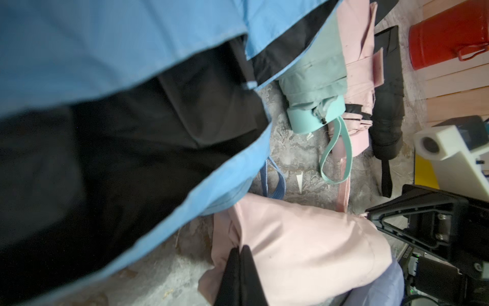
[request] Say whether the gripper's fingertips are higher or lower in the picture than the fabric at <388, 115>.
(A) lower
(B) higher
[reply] A
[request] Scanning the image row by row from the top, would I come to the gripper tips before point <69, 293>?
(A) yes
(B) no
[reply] A
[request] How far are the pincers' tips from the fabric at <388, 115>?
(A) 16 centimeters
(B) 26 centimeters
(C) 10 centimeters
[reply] B
